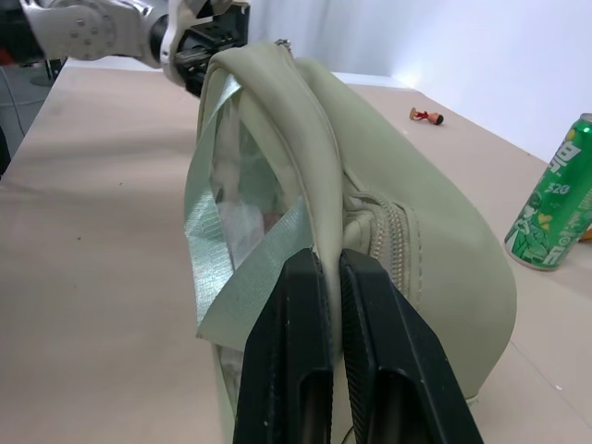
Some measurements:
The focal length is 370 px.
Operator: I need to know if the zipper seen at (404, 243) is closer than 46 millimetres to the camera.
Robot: no
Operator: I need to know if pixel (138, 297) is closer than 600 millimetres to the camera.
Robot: yes
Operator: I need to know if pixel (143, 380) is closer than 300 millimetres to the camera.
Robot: yes
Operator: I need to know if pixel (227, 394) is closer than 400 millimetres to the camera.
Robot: yes
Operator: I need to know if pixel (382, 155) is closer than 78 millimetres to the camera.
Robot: no
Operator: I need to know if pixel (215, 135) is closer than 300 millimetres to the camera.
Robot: yes
